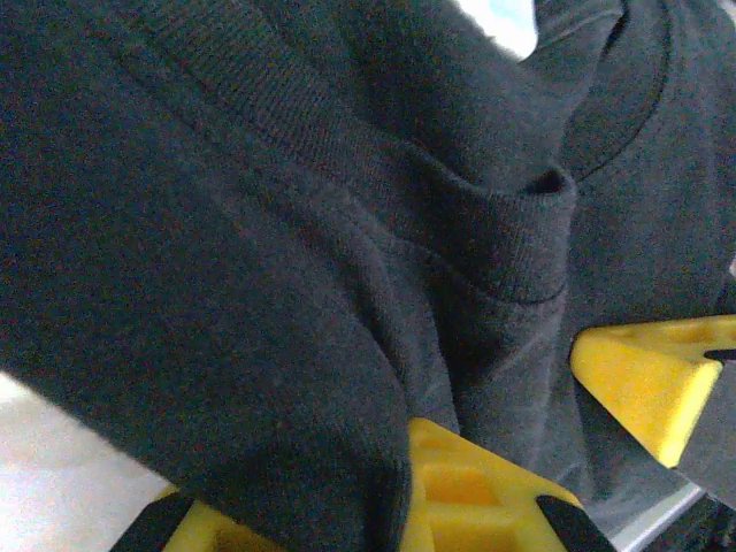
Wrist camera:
**Could you figure out which of the spot at pixel <133, 515> and the spot at pixel <424, 477> is farther away? Use a full sentence.**
In this photo, of the spot at pixel <133, 515> and the spot at pixel <424, 477>, the more distant one is the spot at pixel <133, 515>.

**Could you figure out which of the spot at pixel <232, 93> and the spot at pixel <712, 447> is farther away? Use a full sentence.**
In this photo, of the spot at pixel <232, 93> and the spot at pixel <712, 447>, the more distant one is the spot at pixel <712, 447>.

**Could you figure out which of the spot at pixel <169, 503> and the spot at pixel <78, 533> is farther away? Use a full sentence.**
In this photo, of the spot at pixel <169, 503> and the spot at pixel <78, 533>, the more distant one is the spot at pixel <78, 533>.

**The spot at pixel <78, 533> to the spot at pixel <424, 477>, how far? Reply in plain English.**
Straight-line distance, the spot at pixel <78, 533> to the spot at pixel <424, 477>: 90 millimetres.

**Camera distance of the spot at pixel <135, 221>? Use a full sentence.**
Looking through the camera, the spot at pixel <135, 221> is about 61 millimetres away.

